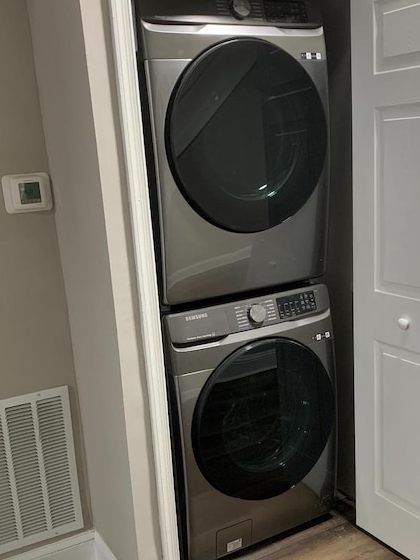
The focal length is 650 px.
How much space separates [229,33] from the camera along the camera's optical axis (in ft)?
6.35

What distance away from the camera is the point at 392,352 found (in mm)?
2089

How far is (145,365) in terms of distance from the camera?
180 cm

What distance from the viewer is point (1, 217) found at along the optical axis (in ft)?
6.54

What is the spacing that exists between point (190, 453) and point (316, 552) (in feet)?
2.08

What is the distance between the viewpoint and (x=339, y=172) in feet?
7.74

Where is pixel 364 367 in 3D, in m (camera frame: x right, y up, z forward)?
(0.53, -0.30, 2.21)

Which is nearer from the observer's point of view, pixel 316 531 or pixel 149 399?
pixel 149 399

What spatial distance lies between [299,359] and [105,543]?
907 millimetres

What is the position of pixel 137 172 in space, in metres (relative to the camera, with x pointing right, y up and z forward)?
(-0.19, 0.27, 1.70)

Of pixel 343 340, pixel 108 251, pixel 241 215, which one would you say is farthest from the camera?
pixel 343 340

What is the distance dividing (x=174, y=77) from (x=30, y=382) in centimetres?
104

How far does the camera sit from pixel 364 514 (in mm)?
2312

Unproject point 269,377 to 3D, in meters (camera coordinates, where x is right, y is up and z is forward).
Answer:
(0.20, -0.33, 2.18)

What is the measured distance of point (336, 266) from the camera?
8.03ft

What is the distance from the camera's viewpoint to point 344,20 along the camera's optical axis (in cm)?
226

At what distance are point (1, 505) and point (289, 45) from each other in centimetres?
172

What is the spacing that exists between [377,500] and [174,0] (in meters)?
1.72

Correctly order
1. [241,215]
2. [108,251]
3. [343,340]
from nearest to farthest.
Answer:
[108,251] → [241,215] → [343,340]

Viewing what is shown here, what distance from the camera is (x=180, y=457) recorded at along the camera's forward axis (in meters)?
2.04

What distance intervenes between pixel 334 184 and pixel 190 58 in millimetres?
774

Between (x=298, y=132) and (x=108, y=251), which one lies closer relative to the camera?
(x=108, y=251)

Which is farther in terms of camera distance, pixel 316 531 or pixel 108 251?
pixel 316 531
